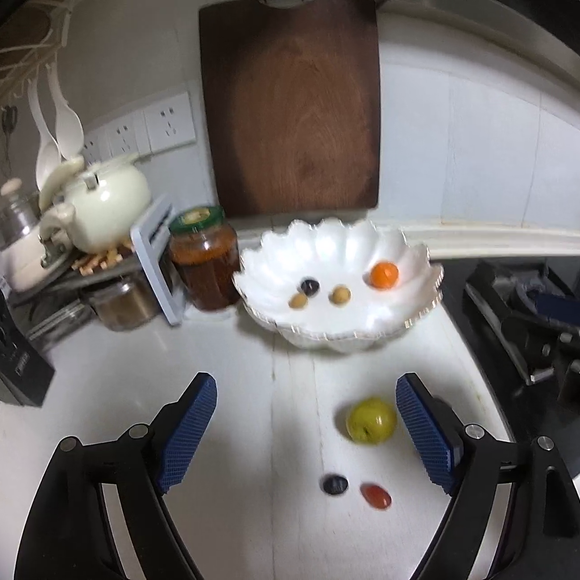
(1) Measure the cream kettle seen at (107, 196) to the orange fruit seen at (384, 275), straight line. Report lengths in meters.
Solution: 0.417 meters
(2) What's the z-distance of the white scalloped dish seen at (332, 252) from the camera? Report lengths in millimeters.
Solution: 478 millimeters
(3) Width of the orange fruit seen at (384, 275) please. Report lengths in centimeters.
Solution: 4.4 centimeters
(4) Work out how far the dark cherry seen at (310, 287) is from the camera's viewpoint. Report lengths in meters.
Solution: 0.397 meters
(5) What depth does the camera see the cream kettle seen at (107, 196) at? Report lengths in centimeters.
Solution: 28.2 centimeters
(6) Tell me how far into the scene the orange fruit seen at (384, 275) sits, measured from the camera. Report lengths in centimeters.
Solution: 39.4 centimeters
